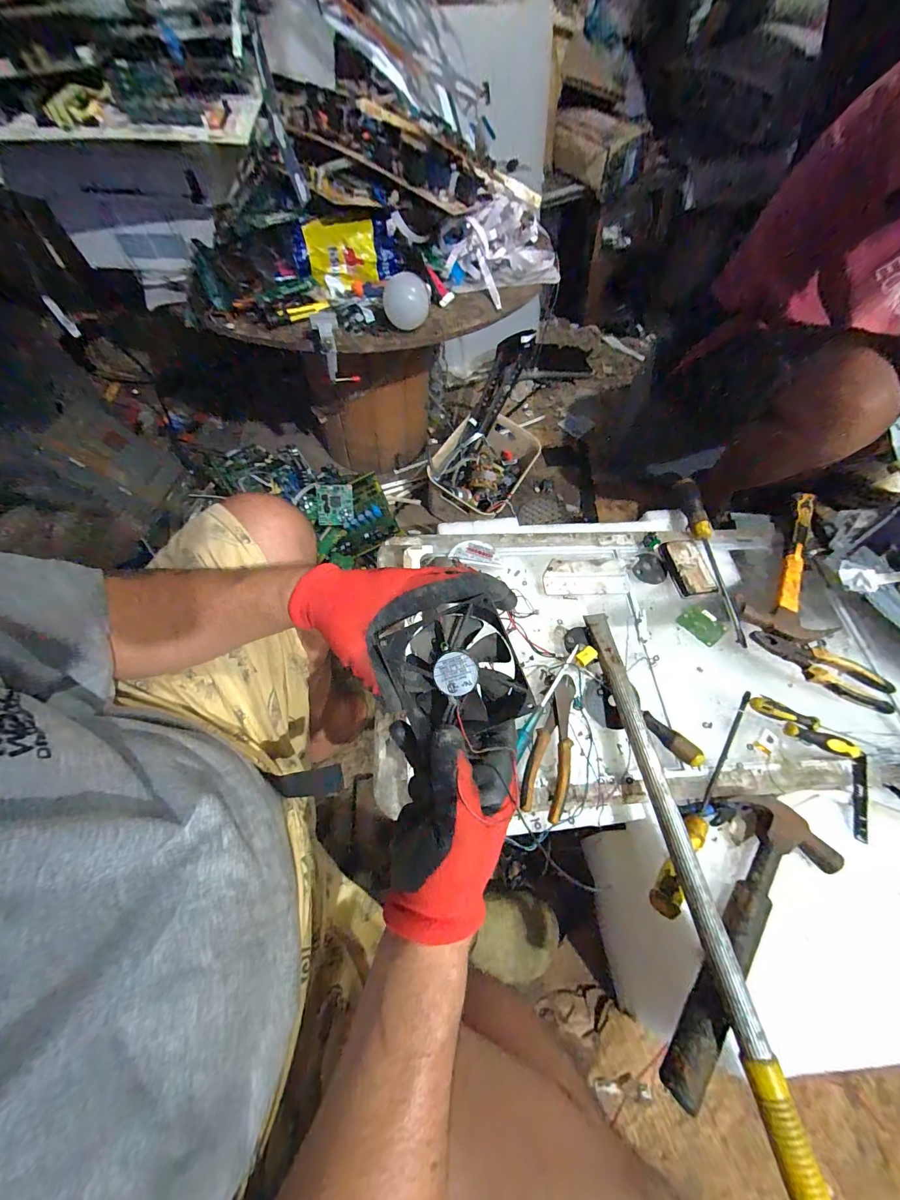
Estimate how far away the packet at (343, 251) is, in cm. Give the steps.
Opposite edges: (305, 252), (395, 250)
Physical size parallel to the image plane ≈ 13.4 cm
Apparent size = √((395 − 305)² + (252 − 250)²) = 90 px
Focal length ≈ 390 px
Depth = focal length × physical size / apparent size = 390 × 13.4 / 90 = 58.1 cm
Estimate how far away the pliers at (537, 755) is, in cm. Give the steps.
Opposite edges: (564, 676), (530, 812)
Physical size parallel to the image plane ≈ 17.5 cm
Apparent size = √((564 − 530)² + (812 − 676)²) = 140 px
Depth = focal length × physical size / apparent size = 390 × 17.5 / 140 = 48.8 cm
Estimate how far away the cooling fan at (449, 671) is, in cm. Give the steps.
Opposite edges: (473, 602), (473, 762)
Physical size parallel to the image plane ≈ 12.3 cm
Apparent size = 762 − 602 = 160 px
Depth = focal length × physical size / apparent size = 390 × 12.3 / 160 = 30.0 cm
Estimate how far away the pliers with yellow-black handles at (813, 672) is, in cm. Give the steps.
Opposite edges: (749, 634), (894, 706)
Physical size parallel to the image plane ≈ 23.1 cm
Apparent size = √((894 − 749)² + (706 − 634)²) = 162 px
Depth = focal length × physical size / apparent size = 390 × 23.1 / 162 = 55.6 cm
